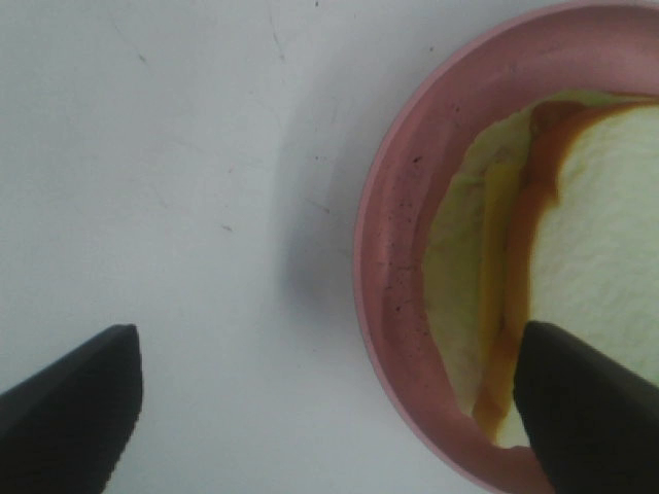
Q1. How far back from the lens is the point at [261, 289], in centimetres?
A1. 23.3 centimeters

Q2. What's the camera's distance to the sandwich at [608, 225], in centimetres?
A2. 18.6 centimeters

Q3. What distance separates the plate at [384, 268] from the camera, in centimetres?
A3. 22.5 centimeters

Q4. What's the range from the camera to the point at [328, 226], in centimetres?
A4. 23.3 centimeters

Q5. Range to the point at [289, 274], in centimetres?
A5. 23.3 centimeters

Q6. distance from camera to the point at [218, 367], in centimetres?
A6. 23.4 centimeters

